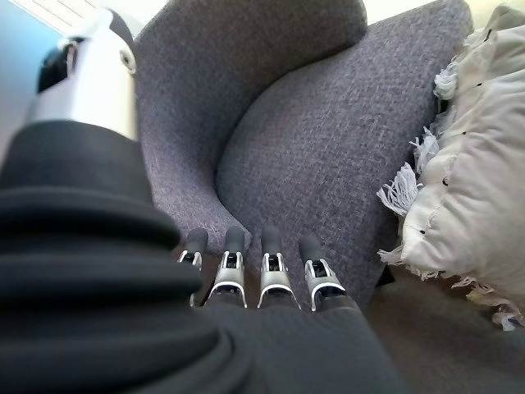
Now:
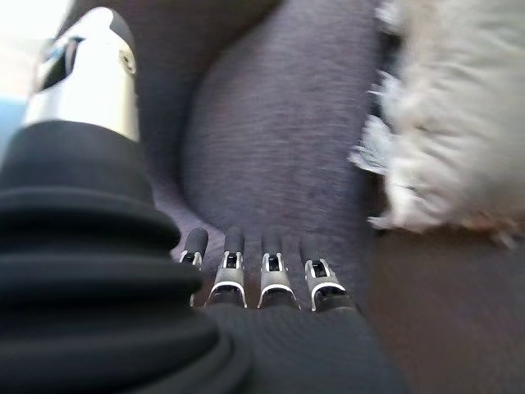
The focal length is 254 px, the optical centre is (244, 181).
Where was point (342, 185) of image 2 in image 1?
[363, 214]
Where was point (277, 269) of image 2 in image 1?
on the gripper
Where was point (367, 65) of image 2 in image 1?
[414, 119]
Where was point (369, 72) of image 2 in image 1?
[415, 126]
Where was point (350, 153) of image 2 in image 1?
[380, 189]
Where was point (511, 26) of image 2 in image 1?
out of view
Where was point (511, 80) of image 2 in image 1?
out of view
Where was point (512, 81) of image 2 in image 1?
out of view
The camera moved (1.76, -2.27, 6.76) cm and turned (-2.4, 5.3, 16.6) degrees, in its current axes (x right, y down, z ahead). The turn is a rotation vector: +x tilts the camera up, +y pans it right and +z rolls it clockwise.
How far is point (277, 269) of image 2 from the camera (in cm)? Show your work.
Same point in image 1: it moves with the camera, so can't triangulate
Estimated depth ≈ 13.7 cm
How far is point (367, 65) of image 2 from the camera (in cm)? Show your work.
Same point in image 1: (414, 119)
Lens distortion: small
With the camera's turn undone = (414, 119) rotated by (2.4, -5.3, -16.6) degrees = (360, 70)
Shift in x = 360 - 367 = -7 px, too small to triangulate
Estimated depth ≈ 38.0 cm
